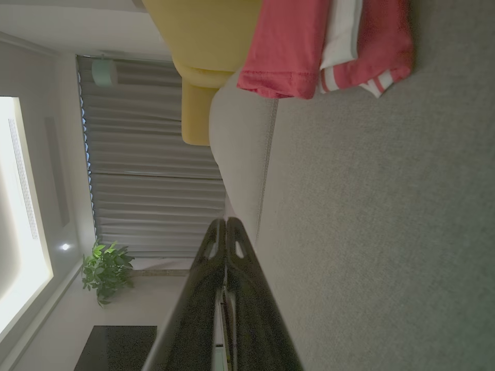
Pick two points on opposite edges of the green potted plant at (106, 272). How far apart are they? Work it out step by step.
Real size: about 62.7 cm
Endpoints: (82, 272), (130, 273)
Size in the image = sqrt((130 - 82)^2 + (273 - 272)^2) = 48 px
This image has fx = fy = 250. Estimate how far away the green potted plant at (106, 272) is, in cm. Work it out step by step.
Distance = focal length * real size / size in the image = 250 * 62.7 / 48 = 326.6 cm
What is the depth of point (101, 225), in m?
4.064
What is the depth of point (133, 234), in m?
4.159
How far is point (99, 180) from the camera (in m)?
3.796
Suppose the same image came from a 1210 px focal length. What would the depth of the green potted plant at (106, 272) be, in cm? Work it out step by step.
Distance = focal length * real size / size in the image = 1210 * 62.7 / 48 = 1580.6 cm
